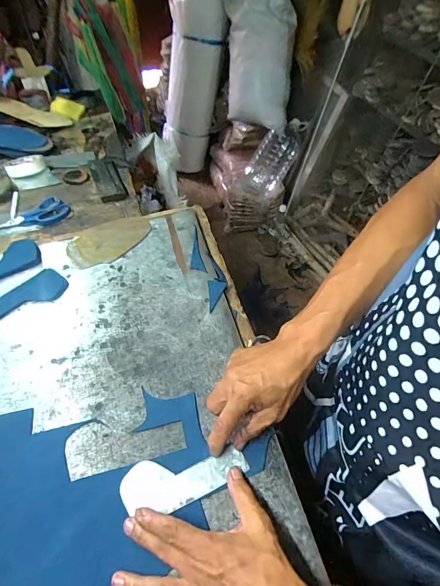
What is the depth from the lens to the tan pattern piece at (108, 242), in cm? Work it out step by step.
Edge pixels: (67, 255), (151, 227)
Actual size across the line of sight: about 15.5 cm
Apparent size = sqrt((151 - 67)^2 + (255 - 227)^2) = 89 px
Focal length: about 340 px
Distance from the camera = focal length * actual size / apparent size = 340 * 15.5 / 89 = 59.2 cm
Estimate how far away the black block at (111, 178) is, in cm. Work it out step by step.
Edge pixels: (97, 159), (116, 201)
Actual size across the line of sight: about 10.2 cm
Apparent size = sqrt((116 - 97)^2 + (201 - 159)^2) = 46 px
Distance from the camera = focal length * actual size / apparent size = 340 * 10.2 / 46 = 75.4 cm
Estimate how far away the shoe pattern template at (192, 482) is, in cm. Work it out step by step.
Edge pixels: (119, 491), (248, 469)
Actual size across the line of sight: about 14.4 cm
Apparent size = sqrt((248 - 119)^2 + (491 - 469)^2) = 131 px
Distance from the camera = focal length * actual size / apparent size = 340 * 14.4 / 131 = 37.4 cm
